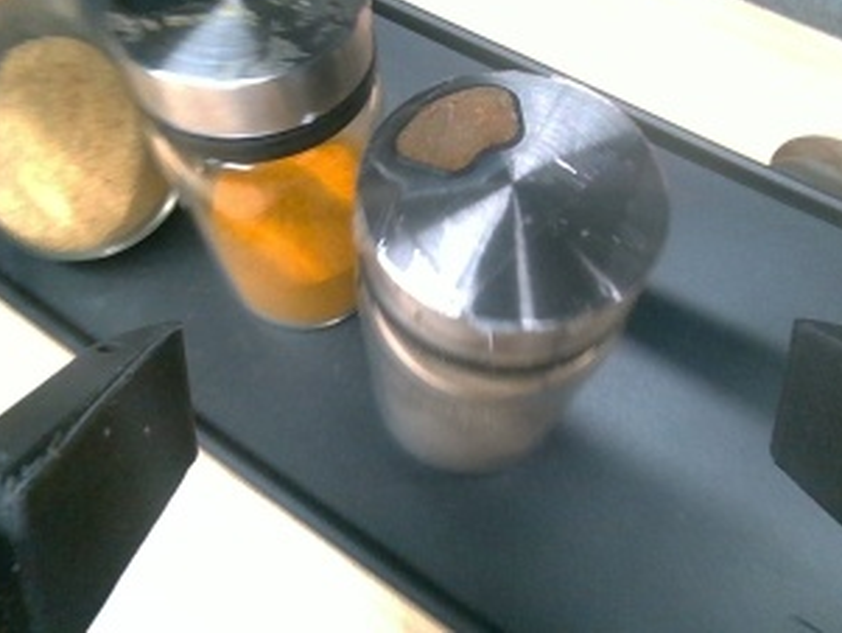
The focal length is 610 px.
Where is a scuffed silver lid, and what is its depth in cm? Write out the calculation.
Position in the image: (241, 35)
Edges: (121, 50), (373, 50)
Size in the image = 373 - 121 = 252 px
Physical size ≈ 5.3 cm
Distance = focal length × physical size / size in the image = 610 × 5.3 / 252 = 12.8 cm
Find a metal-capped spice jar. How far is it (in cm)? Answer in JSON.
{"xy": [516, 205], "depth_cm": 10.7}
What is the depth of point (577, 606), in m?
0.186
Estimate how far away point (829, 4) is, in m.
1.439
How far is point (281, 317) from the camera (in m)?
0.214
